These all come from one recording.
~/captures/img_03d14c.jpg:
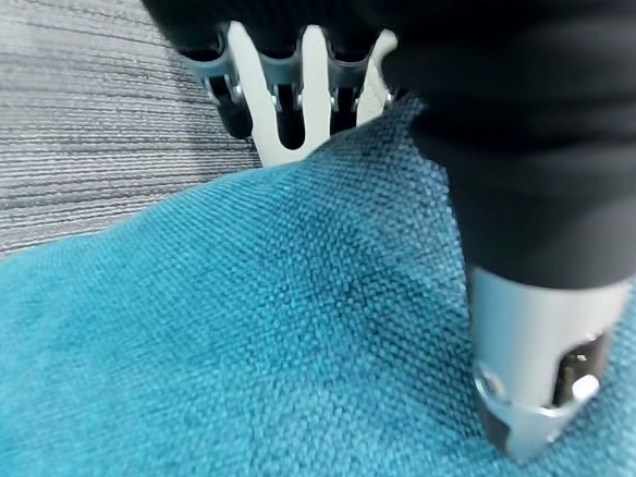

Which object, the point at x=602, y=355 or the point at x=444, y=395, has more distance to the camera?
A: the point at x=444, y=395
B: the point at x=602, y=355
A

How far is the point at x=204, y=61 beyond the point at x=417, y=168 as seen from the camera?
0.022 m

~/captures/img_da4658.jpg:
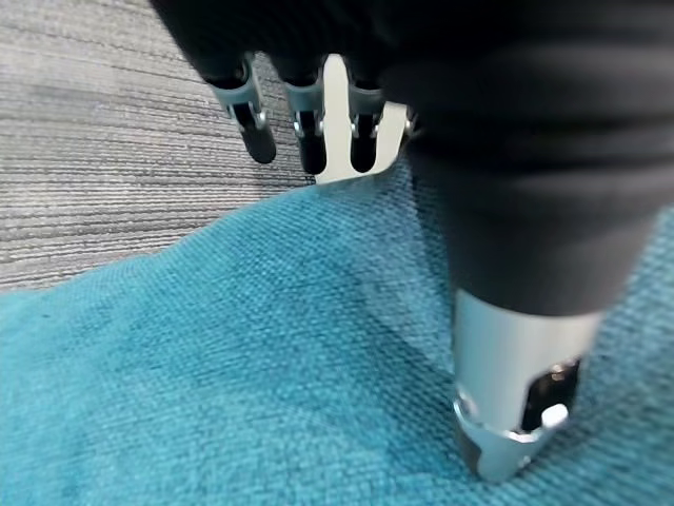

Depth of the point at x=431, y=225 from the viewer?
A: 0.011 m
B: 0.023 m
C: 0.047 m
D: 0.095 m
D

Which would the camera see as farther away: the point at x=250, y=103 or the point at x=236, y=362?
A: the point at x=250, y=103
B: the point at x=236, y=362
A

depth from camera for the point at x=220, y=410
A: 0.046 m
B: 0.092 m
B

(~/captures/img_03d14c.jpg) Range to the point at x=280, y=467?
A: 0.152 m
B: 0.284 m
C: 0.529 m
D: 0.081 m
D

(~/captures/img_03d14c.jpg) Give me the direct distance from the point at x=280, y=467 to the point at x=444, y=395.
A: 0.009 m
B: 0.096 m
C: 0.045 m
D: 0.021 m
C

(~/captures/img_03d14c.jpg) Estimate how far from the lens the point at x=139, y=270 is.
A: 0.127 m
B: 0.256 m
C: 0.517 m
A

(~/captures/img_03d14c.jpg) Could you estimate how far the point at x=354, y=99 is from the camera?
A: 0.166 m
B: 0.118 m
A

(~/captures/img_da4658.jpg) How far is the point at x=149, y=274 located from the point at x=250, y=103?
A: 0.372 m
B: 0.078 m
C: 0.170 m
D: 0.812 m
B

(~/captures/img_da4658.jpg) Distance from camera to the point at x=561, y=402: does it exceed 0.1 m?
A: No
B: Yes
A

